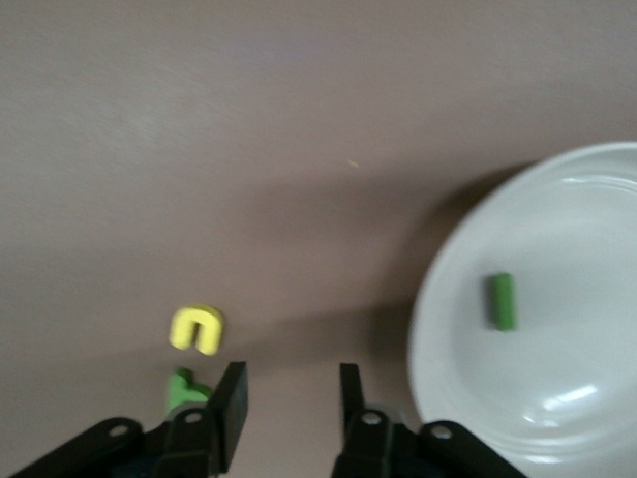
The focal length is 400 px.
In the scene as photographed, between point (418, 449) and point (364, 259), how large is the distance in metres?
0.116

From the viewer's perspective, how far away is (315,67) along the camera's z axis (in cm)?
19.5

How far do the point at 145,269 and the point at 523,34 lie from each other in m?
0.226

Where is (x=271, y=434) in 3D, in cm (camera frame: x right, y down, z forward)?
(-2.8, 11.4, 23.3)

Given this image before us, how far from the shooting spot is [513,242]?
0.692 feet

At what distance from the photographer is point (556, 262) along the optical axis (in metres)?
0.215

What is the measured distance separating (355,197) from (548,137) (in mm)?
105

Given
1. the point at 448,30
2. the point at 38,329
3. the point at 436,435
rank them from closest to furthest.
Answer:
1. the point at 436,435
2. the point at 448,30
3. the point at 38,329

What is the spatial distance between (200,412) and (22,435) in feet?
0.590

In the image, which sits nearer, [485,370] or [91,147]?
[91,147]

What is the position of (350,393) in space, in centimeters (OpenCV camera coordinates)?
(1.0, 5.2, 13.3)

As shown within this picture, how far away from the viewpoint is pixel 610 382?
0.762 feet

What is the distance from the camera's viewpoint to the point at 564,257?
0.215m

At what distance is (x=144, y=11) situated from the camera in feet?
0.612

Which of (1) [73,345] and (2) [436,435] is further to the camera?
(1) [73,345]

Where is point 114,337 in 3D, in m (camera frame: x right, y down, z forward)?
(-0.111, 0.054, 0.217)

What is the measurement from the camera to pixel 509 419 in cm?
23.2

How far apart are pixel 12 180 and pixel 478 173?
23.6cm

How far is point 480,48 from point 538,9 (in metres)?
0.033

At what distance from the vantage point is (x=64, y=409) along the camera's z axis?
0.734ft

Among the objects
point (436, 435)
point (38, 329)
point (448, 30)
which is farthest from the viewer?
point (38, 329)

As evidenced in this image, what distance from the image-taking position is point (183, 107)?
19.6 cm
